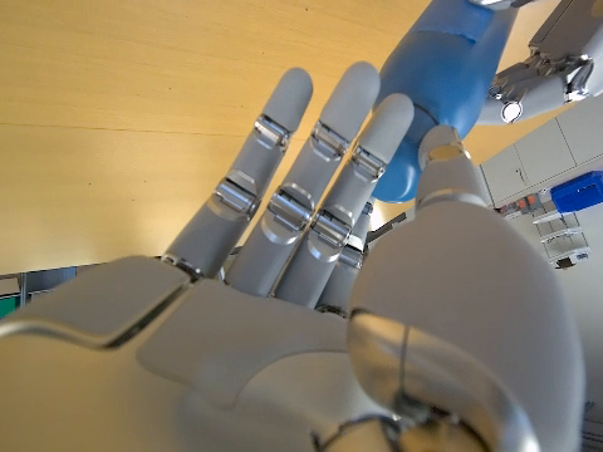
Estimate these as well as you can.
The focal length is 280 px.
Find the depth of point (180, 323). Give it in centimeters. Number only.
6.5
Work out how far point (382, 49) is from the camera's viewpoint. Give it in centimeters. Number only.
53.9
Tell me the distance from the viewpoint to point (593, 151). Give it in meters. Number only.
2.210
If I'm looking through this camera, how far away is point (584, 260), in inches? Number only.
109.3
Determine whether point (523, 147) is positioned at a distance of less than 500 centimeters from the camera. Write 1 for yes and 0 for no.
1
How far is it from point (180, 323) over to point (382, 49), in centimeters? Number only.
61.1
